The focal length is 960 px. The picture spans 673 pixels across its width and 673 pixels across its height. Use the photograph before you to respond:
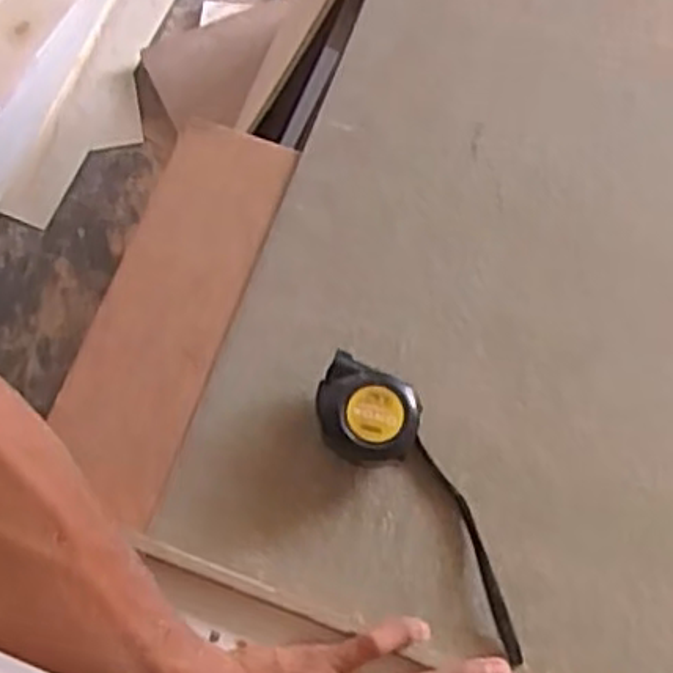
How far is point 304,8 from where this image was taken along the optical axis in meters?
1.570

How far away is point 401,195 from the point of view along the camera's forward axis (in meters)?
0.690

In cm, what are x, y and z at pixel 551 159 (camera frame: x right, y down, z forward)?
(15.5, -13.0, 70.6)

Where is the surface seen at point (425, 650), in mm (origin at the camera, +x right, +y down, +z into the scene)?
(50, 179, 567)

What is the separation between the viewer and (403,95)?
712 mm

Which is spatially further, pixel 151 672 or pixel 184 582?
pixel 184 582

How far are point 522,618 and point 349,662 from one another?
11.9 centimetres

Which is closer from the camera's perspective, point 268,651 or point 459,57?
point 268,651

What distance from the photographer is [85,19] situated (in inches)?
62.41

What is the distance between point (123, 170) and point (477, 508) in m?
1.079

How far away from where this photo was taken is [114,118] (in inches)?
60.84

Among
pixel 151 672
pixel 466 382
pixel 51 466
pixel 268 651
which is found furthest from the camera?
pixel 466 382

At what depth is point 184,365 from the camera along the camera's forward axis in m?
0.646

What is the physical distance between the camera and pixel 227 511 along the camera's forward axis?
1.992ft

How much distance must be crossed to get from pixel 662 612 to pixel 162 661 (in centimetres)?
31.0

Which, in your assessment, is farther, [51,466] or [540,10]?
[540,10]

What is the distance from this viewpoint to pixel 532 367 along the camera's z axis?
2.147ft

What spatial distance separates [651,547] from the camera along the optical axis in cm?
61.2

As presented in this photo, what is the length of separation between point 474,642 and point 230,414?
20.1cm

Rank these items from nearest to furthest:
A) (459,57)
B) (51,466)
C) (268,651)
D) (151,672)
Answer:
(51,466) → (151,672) → (268,651) → (459,57)

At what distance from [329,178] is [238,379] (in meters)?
0.167

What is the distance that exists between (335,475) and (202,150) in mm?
245

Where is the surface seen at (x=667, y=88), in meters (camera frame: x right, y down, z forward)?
(0.248, -0.188, 0.733)
